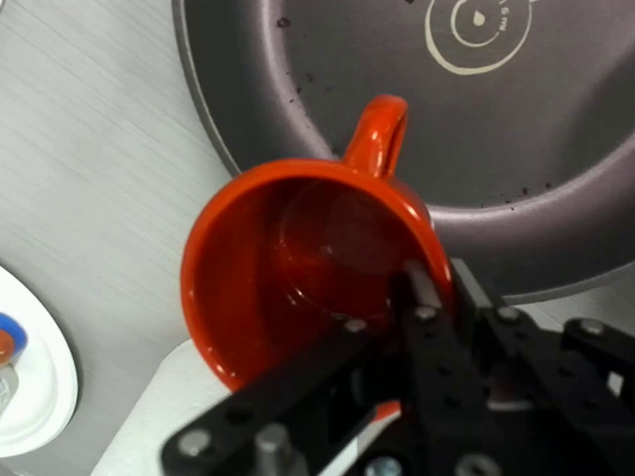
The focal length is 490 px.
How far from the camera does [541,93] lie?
0.885 ft

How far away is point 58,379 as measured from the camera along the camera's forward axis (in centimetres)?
39.6

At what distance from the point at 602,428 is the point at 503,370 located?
0.04 meters

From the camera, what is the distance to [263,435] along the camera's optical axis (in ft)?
0.28

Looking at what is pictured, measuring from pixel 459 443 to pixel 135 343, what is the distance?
35.1 centimetres

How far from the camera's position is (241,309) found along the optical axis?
0.19m

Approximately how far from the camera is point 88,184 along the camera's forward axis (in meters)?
0.33

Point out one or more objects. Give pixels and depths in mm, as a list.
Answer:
- mug (229, 278): 184 mm
- white plate (47, 371): 403 mm

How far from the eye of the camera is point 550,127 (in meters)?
0.28

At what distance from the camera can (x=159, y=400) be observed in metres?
0.33

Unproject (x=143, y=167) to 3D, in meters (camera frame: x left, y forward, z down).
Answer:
(0.112, 0.321, -0.046)

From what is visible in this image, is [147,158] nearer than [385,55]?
No

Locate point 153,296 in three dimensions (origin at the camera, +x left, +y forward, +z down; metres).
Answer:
(0.119, 0.363, 0.043)

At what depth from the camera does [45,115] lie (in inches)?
12.44

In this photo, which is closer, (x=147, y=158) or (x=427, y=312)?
(x=427, y=312)

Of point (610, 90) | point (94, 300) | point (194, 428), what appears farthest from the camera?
point (94, 300)

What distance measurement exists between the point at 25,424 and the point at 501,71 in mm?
464

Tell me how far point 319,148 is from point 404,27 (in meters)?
0.08
